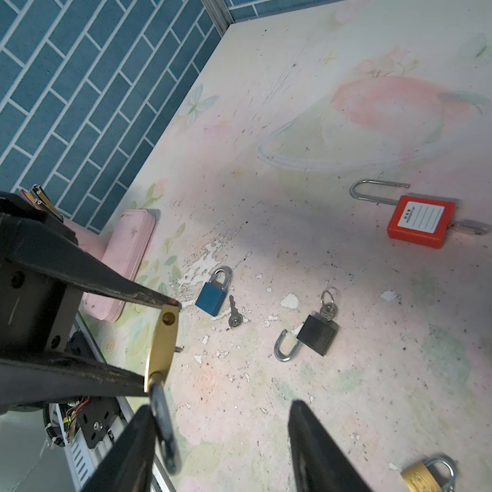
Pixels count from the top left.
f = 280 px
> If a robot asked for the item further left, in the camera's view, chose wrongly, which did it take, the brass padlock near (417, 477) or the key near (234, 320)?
the brass padlock
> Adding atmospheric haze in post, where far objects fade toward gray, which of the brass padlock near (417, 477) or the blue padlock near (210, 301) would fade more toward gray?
the blue padlock
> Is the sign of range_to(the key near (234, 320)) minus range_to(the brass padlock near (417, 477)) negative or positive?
positive
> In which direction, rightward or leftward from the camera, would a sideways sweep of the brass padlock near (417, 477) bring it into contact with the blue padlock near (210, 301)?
leftward
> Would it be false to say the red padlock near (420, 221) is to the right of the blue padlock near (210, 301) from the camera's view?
no
